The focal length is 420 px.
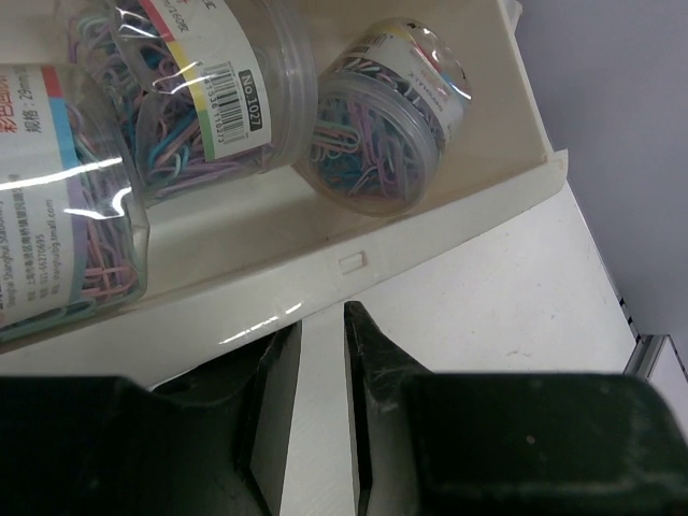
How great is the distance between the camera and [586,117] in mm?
520

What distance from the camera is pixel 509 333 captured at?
38.5cm

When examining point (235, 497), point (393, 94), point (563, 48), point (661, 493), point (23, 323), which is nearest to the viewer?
point (661, 493)

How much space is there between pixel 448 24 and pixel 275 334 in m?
0.17

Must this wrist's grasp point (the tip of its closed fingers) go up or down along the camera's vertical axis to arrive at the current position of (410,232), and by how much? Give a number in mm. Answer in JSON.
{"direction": "up", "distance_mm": 26}

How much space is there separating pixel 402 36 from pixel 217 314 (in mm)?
140

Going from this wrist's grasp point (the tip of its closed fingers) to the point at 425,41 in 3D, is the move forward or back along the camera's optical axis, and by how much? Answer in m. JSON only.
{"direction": "forward", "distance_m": 0.023}

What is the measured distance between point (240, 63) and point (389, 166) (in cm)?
7.2

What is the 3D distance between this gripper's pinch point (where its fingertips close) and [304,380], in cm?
12.3

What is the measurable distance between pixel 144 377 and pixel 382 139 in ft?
0.41

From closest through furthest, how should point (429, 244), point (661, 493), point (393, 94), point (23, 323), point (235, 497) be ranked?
point (661, 493), point (235, 497), point (23, 323), point (429, 244), point (393, 94)

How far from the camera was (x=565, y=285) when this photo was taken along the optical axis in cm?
46.2

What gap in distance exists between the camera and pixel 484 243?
38.9 cm

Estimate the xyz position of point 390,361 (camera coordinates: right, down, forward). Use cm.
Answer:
(1.2, 2.1, 8.9)

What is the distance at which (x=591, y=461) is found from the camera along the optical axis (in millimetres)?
30

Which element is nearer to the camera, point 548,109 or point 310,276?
point 310,276

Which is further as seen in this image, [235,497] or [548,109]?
[548,109]

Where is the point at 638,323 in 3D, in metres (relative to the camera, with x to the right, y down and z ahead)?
(0.431, 0.087, 0.595)

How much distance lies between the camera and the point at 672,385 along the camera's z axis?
0.57 m

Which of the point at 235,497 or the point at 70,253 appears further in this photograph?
the point at 70,253

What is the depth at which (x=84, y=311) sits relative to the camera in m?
0.10

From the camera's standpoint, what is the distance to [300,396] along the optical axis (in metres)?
0.25

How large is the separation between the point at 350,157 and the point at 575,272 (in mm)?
412

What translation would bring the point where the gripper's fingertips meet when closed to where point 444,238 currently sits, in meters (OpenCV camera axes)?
(0.042, -0.025, -0.009)

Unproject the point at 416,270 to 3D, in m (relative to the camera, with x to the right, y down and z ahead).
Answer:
(0.063, 0.006, 0.332)

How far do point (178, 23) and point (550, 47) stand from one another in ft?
1.76

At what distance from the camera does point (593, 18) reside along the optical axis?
1.550ft
